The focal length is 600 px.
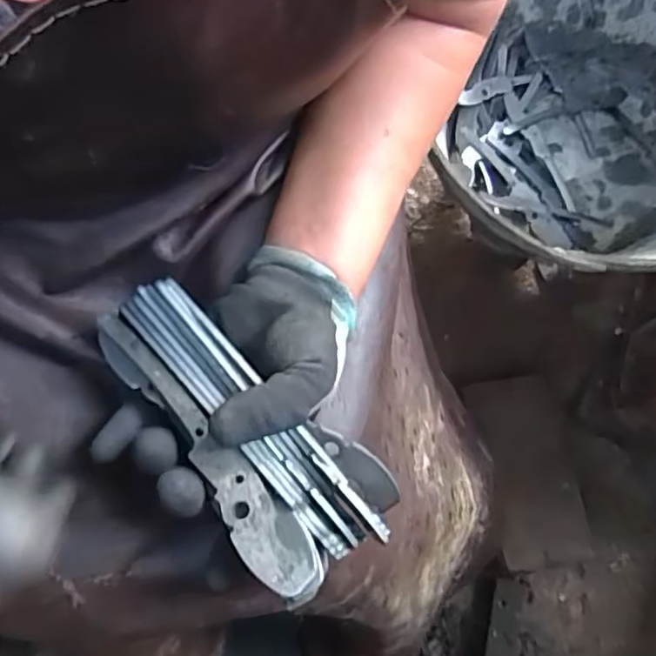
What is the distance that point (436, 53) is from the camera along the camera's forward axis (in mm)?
342

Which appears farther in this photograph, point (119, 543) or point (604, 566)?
point (604, 566)

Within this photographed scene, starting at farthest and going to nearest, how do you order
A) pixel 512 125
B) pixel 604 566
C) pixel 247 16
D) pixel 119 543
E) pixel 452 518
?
pixel 604 566
pixel 512 125
pixel 452 518
pixel 119 543
pixel 247 16

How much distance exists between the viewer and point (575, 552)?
0.753m

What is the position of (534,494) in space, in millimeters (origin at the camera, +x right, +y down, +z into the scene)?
(257, 207, 750)

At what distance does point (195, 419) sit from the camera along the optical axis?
0.303 meters

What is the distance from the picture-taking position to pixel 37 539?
0.242 metres

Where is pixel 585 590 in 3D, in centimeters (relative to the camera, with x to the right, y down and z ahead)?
(34.0, 34.6, 79.4)

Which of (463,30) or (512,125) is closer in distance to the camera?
(463,30)

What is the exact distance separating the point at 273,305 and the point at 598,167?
594mm

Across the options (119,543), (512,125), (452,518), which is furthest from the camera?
(512,125)

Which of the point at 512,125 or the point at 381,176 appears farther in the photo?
the point at 512,125

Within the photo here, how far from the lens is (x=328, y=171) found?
345mm

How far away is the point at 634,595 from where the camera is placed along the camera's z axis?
2.616 feet

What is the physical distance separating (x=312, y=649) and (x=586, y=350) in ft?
1.743

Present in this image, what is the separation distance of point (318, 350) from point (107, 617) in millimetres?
188

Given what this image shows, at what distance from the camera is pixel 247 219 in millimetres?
376

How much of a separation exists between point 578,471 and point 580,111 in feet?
1.498

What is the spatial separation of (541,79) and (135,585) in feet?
2.342

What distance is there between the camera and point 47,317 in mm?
345

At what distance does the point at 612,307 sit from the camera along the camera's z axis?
86.6cm

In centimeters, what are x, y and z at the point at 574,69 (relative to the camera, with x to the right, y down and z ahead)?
(32.6, -34.2, 79.6)

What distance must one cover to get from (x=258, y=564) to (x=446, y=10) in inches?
11.90
